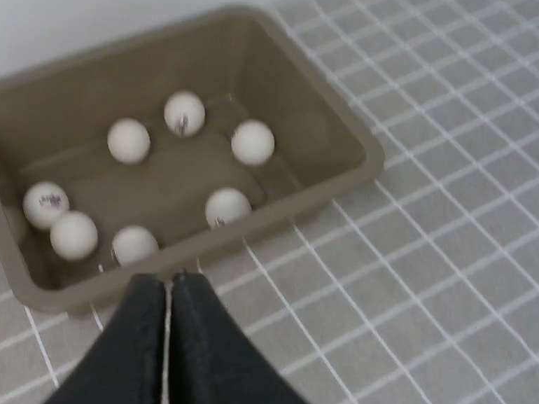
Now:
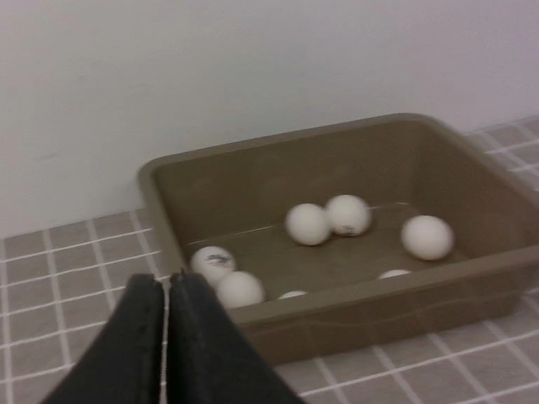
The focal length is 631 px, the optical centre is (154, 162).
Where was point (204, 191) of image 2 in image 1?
[30, 115]
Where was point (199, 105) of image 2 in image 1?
[12, 13]
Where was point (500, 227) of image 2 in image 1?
[315, 145]
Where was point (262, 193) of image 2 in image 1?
[92, 107]
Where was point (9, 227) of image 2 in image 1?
out of view
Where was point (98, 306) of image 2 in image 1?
out of view
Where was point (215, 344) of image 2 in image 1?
on the gripper
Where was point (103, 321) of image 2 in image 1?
out of view
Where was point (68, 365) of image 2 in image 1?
out of view
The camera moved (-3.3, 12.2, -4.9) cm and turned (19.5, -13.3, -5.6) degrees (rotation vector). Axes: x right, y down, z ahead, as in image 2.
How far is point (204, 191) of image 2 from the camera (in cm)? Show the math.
Match in image 1: (30, 115)
Lens distortion: small
With the camera's turn undone = (30, 115) rotated by (-19.5, 13.3, 5.6) degrees = (172, 328)
Parallax in y = 328 - 191 = 137 px
Pixels from centre = 328 - 162 = 166 px
Depth = (focal length * move down - pixels from centre * move ahead) / parallax = (631 * 12.2 - 166 * (-4.9)) / 137 = (7698.2 - (-813.4)) / 137 = 8511.6 / 137 = 62.1 cm
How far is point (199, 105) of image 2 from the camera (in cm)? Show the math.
Match in image 1: (12, 13)
Lens distortion: small
With the camera's turn undone = (12, 13) rotated by (-19.5, 13.3, 5.6) degrees = (168, 227)
Parallax in y = 227 - 105 = 122 px
Pixels from centre = 227 - 162 = 65 px
Depth = (focal length * move down - pixels from centre * move ahead) / parallax = (631 * 12.2 - 65 * (-4.9)) / 122 = (7698.2 - (-318.5)) / 122 = 8016.7 / 122 = 65.7 cm
